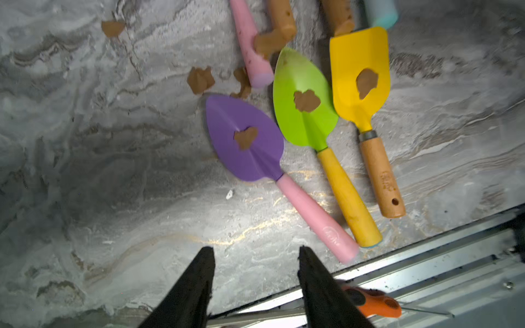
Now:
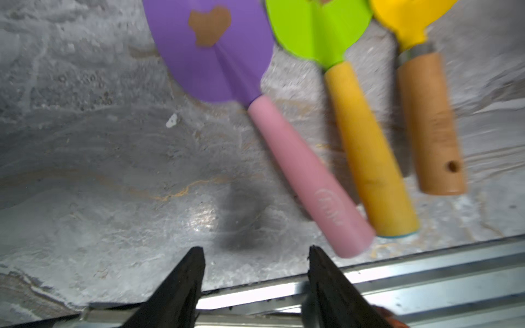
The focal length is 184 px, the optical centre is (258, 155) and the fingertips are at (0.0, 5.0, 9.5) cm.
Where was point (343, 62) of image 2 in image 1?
[326, 148]
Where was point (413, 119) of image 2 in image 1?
[371, 175]
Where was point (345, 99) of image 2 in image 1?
[331, 171]
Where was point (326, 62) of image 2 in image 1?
[316, 148]
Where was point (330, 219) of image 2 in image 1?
[333, 243]
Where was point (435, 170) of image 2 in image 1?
[387, 204]
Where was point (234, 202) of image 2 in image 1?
[273, 238]
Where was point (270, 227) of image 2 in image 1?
[297, 250]
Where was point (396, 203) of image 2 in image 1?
[367, 228]
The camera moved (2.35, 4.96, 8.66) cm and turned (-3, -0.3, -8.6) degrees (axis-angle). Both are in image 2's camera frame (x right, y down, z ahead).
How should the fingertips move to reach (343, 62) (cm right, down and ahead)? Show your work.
Match in image 1: (326, 148)
Lens distortion: small
Without the rotation = (326, 148) rotated by (3, 0.3, 8.6) degrees = (328, 149)
Parallax in y = 149 - 62 = 87 px
Pixels from centre = 149 - 155 = -6 px
Depth = (focal length · move down - pixels from centre · move ahead) / parallax = (184 · 4.96 - (-6) · 8.66) / 87 = (912.64 - (-51.96)) / 87 = 964.6 / 87 = 11.1 cm
Right of the camera ≈ 5.1 cm
Down from the camera ≈ -5.3 cm
From the fingertips = (right, down, depth) - fingertips = (5.1, -5.3, 11.1) - (0.0, 5.0, 9.5) = (5.1, -10.3, 1.6) cm
Between the fingers? no
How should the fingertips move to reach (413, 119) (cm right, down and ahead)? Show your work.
Match in image 1: (371, 175)
Lens distortion: small
Without the rotation = (371, 175) rotated by (3, 0.3, 8.6) degrees = (368, 182)
Parallax in y = 182 - 119 = 63 px
Pixels from centre = 182 - 155 = 27 px
Depth = (focal length · move down - pixels from centre · move ahead) / parallax = (184 · 4.96 - 27 · 8.66) / 63 = (912.64 - 233.82) / 63 = 678.82 / 63 = 10.8 cm
Right of the camera ≈ 9.2 cm
Down from the camera ≈ -2.0 cm
From the fingertips = (right, down, depth) - fingertips = (9.2, -2.0, 10.8) - (0.0, 5.0, 9.5) = (9.2, -7.0, 1.3) cm
Between the fingers? no
